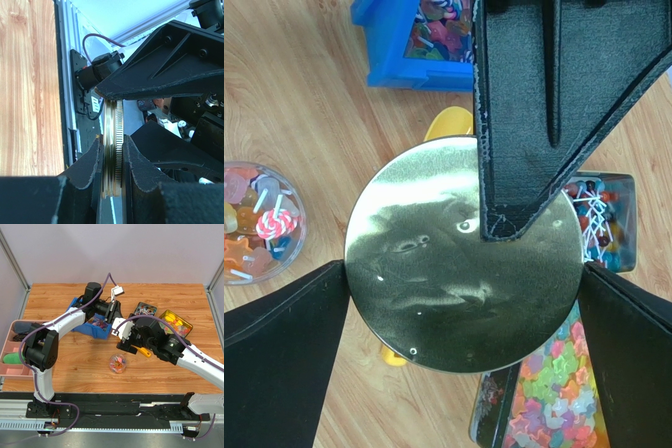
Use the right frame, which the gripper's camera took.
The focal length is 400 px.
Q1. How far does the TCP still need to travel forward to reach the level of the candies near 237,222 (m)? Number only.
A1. 0.092

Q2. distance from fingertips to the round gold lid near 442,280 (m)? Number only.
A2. 0.016

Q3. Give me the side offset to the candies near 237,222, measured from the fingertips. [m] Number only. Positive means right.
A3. -0.153

